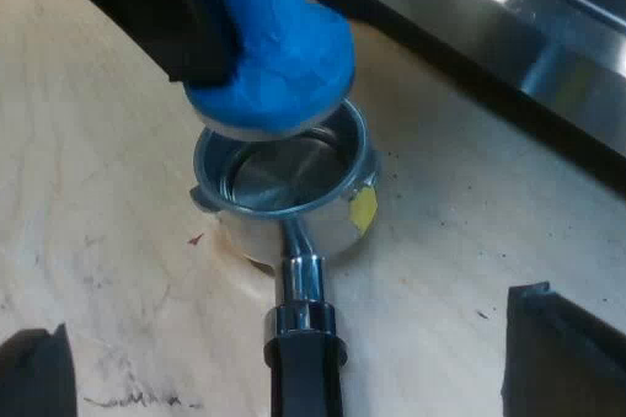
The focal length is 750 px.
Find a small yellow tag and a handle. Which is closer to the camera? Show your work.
Small yellow tag: at (363, 204), depth ≈ 24.5 cm
Handle: at (305, 359), depth ≈ 22.2 cm
Compare the depths: 22.2 < 24.5
Answer: handle
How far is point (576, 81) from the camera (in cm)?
25.1
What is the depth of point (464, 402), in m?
0.235
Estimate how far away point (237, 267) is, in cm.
27.0
